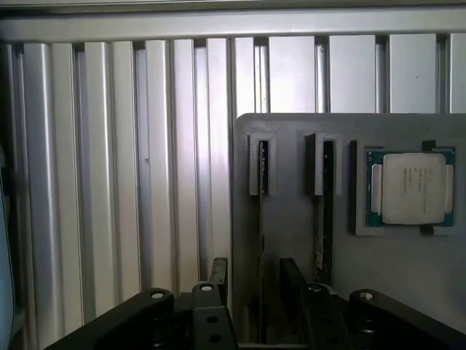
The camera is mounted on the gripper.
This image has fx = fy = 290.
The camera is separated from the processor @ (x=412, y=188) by one hundred sixty-eight millimetres.
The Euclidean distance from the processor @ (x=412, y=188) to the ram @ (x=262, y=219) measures ninety-one millimetres.
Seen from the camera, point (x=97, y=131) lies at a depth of one hundred ninety millimetres.
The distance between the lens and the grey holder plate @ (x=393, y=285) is one hundred eighty-three millimetres.
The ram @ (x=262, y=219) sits one hundred seventy-two millimetres from the camera.
